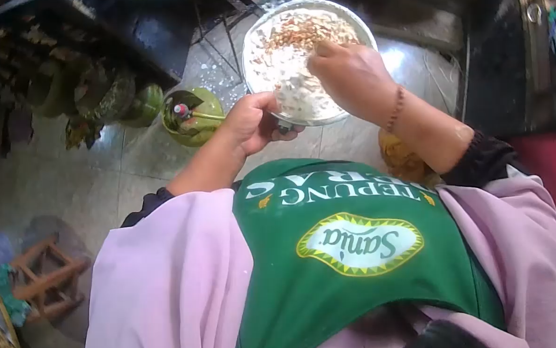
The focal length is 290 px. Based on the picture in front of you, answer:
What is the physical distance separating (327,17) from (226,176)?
27.1 cm

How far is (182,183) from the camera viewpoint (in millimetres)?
362

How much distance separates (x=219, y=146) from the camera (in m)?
0.360

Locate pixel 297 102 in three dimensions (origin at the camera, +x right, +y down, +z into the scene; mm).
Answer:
(27, -101, 402)

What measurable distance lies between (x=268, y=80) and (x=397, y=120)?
0.630 feet

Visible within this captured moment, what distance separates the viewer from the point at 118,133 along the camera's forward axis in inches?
53.91

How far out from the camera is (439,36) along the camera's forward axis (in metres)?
1.186

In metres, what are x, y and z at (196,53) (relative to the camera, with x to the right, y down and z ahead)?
(-0.420, -0.600, 1.332)

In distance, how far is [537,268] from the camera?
0.438 feet

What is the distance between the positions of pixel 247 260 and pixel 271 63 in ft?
0.955

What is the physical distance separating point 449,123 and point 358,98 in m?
0.111

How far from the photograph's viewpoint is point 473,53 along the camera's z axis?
3.479 feet

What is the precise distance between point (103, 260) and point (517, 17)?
54.44 inches

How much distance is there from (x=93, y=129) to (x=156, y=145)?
1.311ft

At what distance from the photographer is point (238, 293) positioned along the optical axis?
0.603ft

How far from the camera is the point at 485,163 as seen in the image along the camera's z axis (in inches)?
10.27

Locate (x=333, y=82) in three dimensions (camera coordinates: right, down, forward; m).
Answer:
(0.061, -0.105, 0.313)

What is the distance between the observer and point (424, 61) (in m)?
1.282
